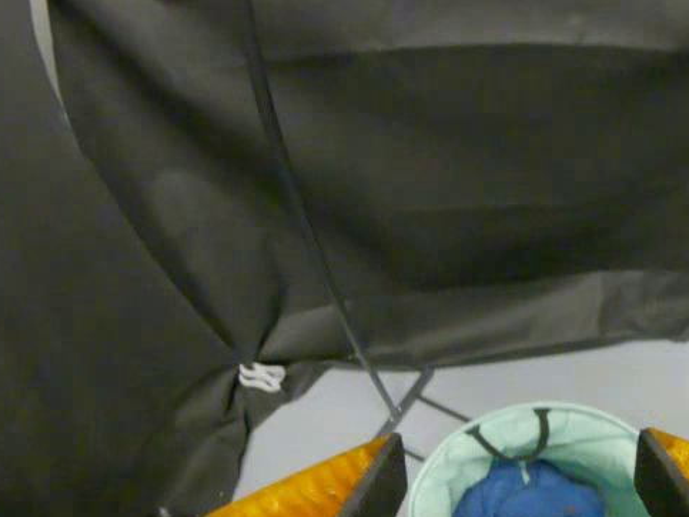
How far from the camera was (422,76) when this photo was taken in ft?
1.985

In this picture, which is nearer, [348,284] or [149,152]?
[149,152]

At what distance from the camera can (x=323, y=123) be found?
686 mm

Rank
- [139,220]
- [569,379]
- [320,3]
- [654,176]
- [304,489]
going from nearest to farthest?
1. [304,489]
2. [320,3]
3. [654,176]
4. [139,220]
5. [569,379]

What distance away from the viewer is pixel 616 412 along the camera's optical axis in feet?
2.801

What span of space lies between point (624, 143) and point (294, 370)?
3.122 feet

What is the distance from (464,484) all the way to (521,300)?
536 mm

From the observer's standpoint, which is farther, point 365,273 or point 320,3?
point 365,273

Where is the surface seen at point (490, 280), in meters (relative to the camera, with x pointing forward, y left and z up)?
(0.922, -0.304, -0.054)

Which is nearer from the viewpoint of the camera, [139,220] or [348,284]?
[139,220]

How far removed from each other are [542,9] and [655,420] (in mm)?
992

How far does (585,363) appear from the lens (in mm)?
970

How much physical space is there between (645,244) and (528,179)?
34.4 cm

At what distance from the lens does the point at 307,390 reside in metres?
1.135

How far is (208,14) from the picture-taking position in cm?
56.6

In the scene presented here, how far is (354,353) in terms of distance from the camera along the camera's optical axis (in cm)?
110.1

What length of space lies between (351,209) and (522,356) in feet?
1.960

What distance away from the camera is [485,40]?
21.69 inches

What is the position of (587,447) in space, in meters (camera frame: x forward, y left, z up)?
(0.478, -0.286, -0.284)

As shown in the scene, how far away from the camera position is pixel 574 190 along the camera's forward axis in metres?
0.716

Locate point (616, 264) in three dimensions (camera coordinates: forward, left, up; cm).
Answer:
(85.2, -58.0, -1.9)

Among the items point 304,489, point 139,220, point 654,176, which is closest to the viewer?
point 304,489

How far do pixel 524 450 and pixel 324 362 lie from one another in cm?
66.6
